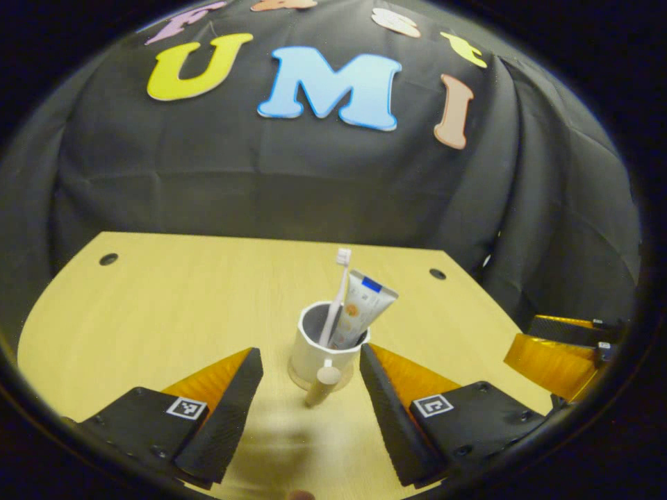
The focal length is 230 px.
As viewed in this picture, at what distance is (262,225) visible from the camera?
55.4cm

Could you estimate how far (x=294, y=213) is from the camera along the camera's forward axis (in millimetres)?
556

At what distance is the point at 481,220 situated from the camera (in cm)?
73.5

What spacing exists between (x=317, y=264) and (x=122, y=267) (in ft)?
1.411

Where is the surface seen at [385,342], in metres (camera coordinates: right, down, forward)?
(0.083, 0.160, 0.309)

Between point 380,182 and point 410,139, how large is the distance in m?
0.165

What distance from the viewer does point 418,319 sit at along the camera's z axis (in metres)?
0.368

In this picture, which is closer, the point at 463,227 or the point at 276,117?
the point at 276,117

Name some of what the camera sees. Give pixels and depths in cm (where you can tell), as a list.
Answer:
- bench (173, 312): 26.2 cm
- cup (320, 351)
- toothpaste (362, 309)
- toothbrush (335, 305)
- short wooden handle (322, 387)

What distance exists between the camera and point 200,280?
0.341 m

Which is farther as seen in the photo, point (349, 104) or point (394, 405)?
point (349, 104)

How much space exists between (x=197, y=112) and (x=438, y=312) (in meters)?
0.727

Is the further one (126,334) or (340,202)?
(340,202)

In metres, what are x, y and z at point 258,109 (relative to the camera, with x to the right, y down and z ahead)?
(-0.156, -0.363, 0.385)

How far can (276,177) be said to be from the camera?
490 mm

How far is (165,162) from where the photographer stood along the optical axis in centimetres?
39.4

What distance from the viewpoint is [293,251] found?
50.1 centimetres

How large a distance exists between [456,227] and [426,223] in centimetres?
15.6
